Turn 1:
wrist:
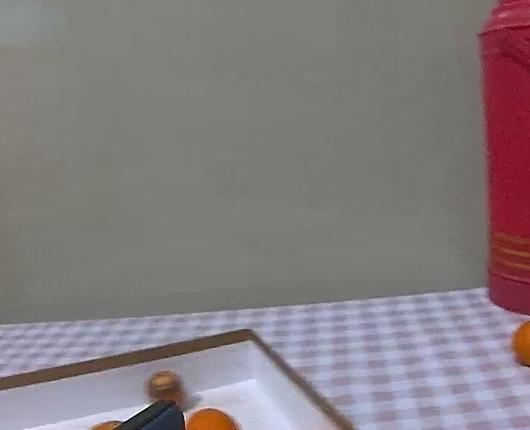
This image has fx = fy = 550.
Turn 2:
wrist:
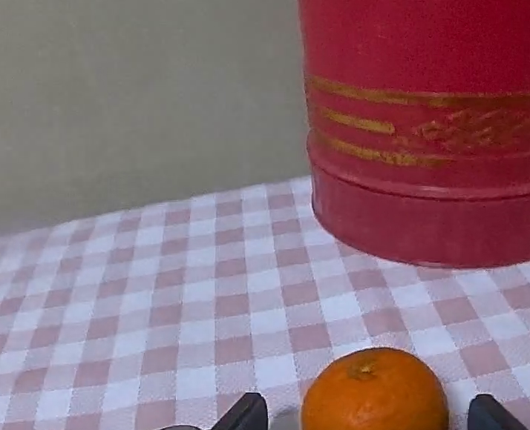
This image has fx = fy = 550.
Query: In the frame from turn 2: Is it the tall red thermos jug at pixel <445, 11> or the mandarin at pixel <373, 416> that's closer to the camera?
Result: I'd say the mandarin.
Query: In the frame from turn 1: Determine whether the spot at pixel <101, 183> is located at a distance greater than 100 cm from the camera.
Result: no
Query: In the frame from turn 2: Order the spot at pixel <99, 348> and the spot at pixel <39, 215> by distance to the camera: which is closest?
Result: The spot at pixel <99, 348> is nearer the lens.
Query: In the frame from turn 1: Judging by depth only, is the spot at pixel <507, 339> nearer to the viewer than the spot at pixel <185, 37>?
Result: yes
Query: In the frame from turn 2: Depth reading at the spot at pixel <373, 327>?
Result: Estimated at 20.9 cm.
